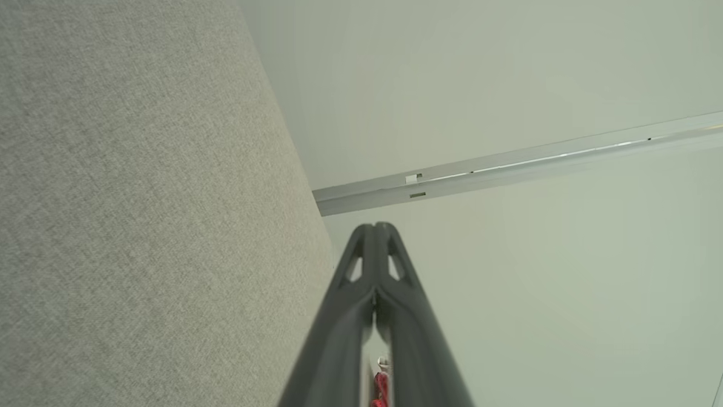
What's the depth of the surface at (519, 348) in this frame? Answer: 0.943 m.
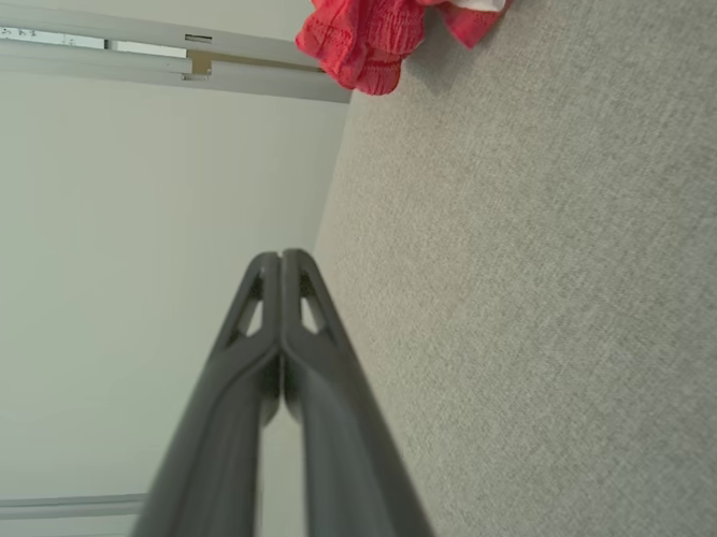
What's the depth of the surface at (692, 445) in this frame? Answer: 0.170 m.
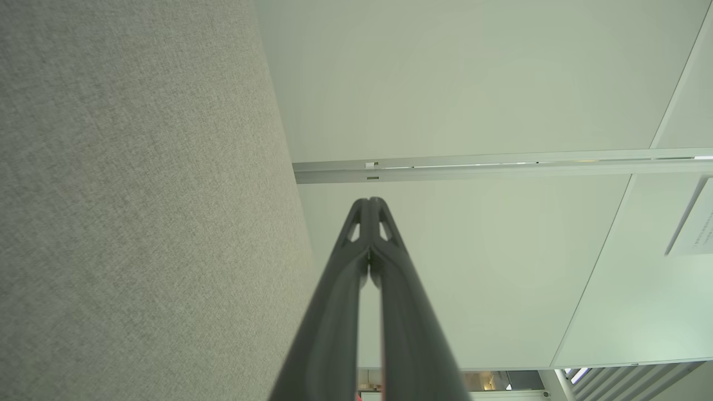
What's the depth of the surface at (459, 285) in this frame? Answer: 0.939 m.
